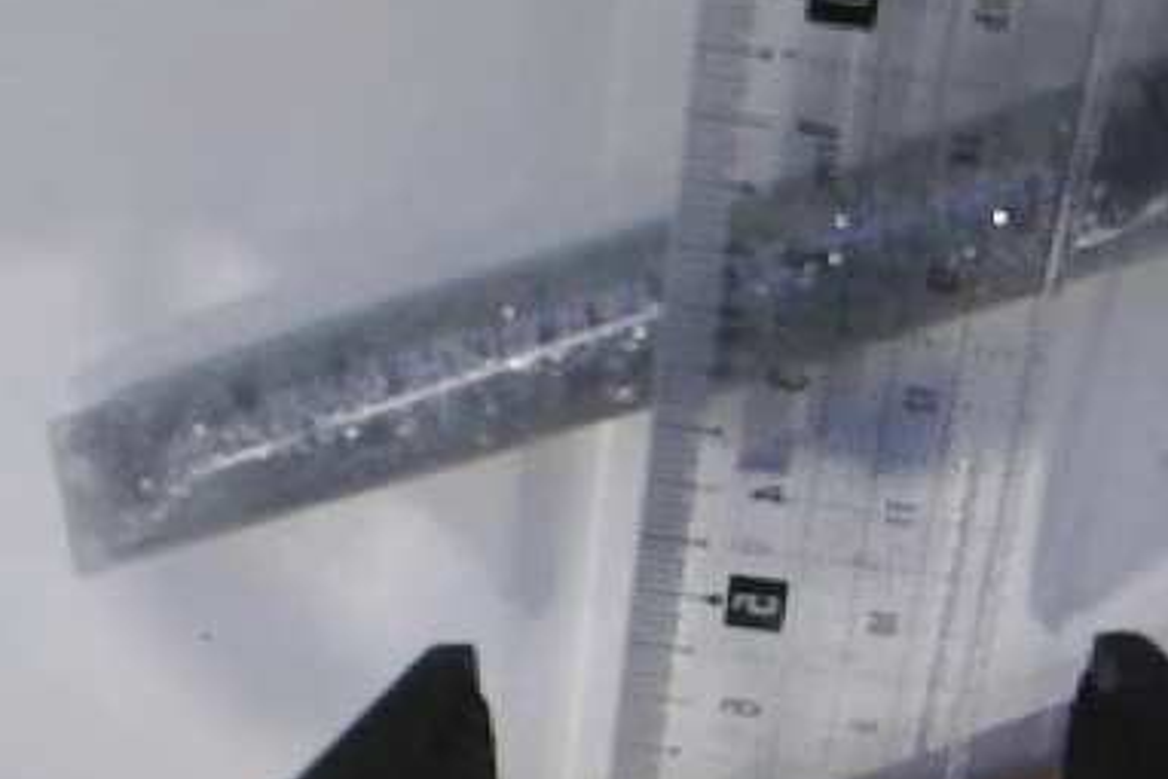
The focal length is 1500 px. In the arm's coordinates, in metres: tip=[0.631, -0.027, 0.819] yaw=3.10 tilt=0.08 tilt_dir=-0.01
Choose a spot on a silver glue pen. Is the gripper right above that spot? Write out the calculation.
Silver glue pen: at (781, 300)
Where the gripper would land: (776, 640)
Error right in the image ≈ 0.000 m
Error up in the image ≈ 0.029 m
Image right, in the arm's axes = (cos(yaw), sin(yaw)) = (cos(3.10), sin(3.10)) = (-0.999, 0.042)
Image up, in the arm's axes = (-sin(yaw), cos(yaw)) = (-0.042, -0.999)
Move = error right × image right + error up × image up = 0.000 × (-0.999, 0.042) + 0.029 × (-0.042, -0.999) = (-0.001, -0.029) m
Goal = tip + move = (0.631, -0.027) + (-0.001, -0.029) = (0.630, -0.056) m
Distance to move = √((-0.001)² + (-0.029)²) = 0.029 m
Lined up (within 0.02 m)? 0.029 ≥ 0.02, so no
